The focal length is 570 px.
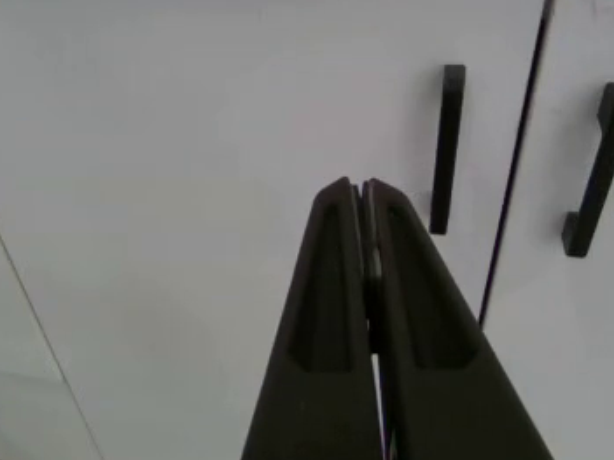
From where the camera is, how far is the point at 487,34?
11.76 inches

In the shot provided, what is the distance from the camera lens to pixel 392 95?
1.086 feet

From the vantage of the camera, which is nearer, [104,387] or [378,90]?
[378,90]

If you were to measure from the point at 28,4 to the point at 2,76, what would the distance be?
6.3 centimetres

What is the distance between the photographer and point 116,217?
0.446m

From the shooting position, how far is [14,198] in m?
0.458

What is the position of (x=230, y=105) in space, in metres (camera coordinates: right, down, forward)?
(-0.049, -0.078, 0.357)

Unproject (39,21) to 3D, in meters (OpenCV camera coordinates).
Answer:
(-0.163, -0.127, 0.346)

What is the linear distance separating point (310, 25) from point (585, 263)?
245 millimetres

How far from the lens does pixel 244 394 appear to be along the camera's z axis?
0.580 m

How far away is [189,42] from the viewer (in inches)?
13.13

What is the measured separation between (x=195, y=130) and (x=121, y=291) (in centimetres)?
19.8

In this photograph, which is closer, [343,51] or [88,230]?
[343,51]

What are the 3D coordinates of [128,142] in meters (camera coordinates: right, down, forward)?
(-0.123, -0.060, 0.394)

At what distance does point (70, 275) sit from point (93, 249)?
5.1cm

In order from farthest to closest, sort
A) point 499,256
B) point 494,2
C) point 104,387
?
point 104,387 > point 499,256 > point 494,2

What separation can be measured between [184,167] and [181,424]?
1.194ft

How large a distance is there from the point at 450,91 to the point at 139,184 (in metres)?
0.234

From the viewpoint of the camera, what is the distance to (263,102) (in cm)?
35.1

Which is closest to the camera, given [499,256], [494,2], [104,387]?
[494,2]

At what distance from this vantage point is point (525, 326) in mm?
438

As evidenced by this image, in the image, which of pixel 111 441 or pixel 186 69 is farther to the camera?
pixel 111 441

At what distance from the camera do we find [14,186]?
44.9 cm
